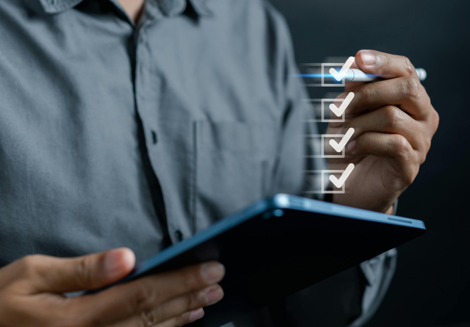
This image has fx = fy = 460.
(1) Let me know the depth of the shirt chest pocket.
Solution: 48.6cm
(2) depth of the white stylus pen
Solution: 28.6cm
(3) Estimate the distance that separates the shirt chest pocket at pixel 231,167 and the white stylus pen at pixel 366,77.
Solution: 22.5cm
